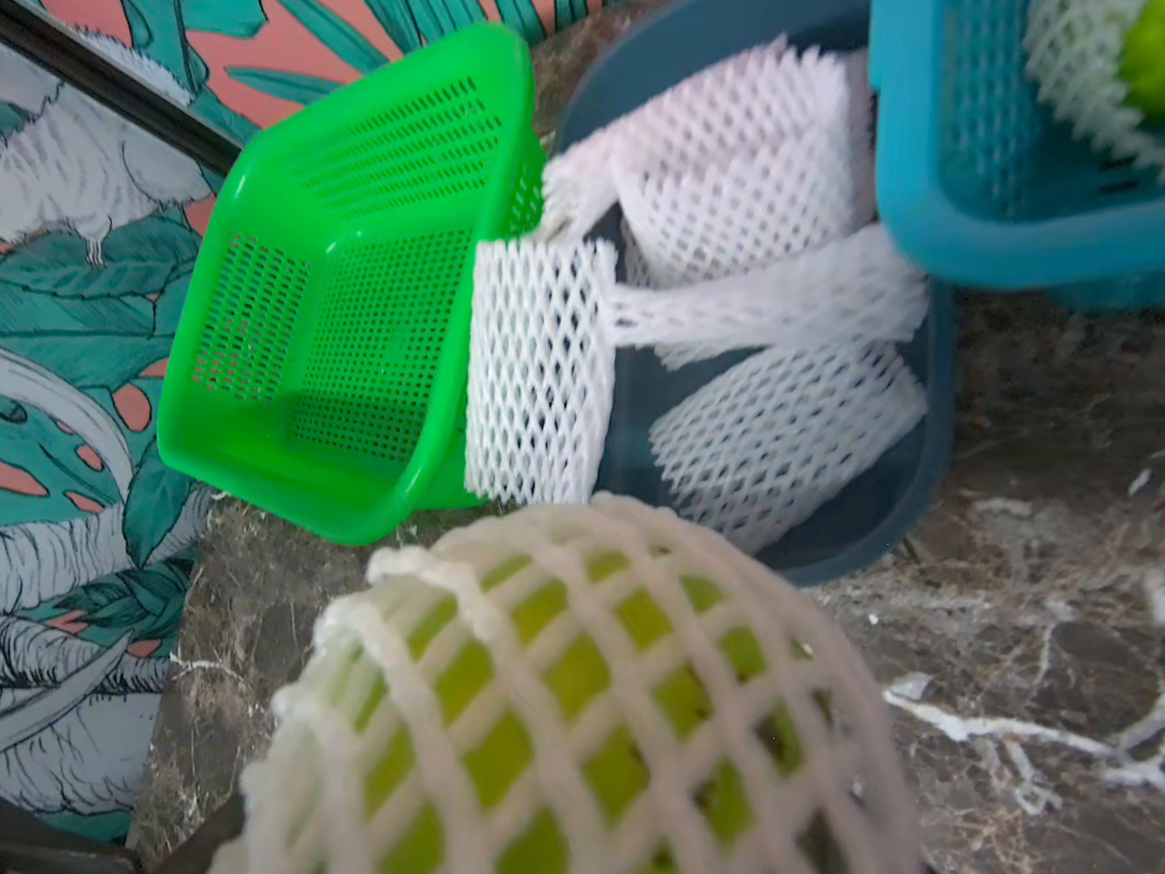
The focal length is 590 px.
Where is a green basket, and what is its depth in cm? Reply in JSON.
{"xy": [312, 412], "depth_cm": 51.4}
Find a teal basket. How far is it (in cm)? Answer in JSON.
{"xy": [990, 226], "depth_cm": 13.8}
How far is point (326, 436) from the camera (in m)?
0.49
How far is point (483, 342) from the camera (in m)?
0.24
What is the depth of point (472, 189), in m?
0.41
